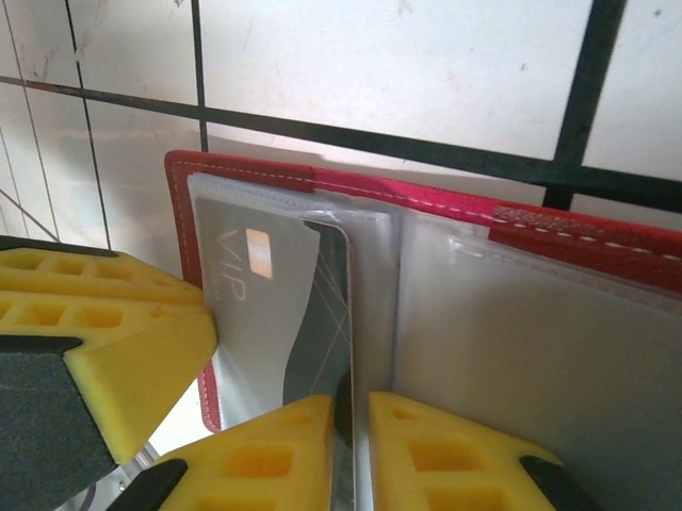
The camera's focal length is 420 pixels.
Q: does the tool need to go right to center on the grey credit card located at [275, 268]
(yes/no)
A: no
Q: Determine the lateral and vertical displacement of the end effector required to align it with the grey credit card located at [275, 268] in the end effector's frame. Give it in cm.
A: left 1.7, up 2.7
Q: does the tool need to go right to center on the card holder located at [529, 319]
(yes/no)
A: yes
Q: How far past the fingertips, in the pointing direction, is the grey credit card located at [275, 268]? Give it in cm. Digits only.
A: 1.9
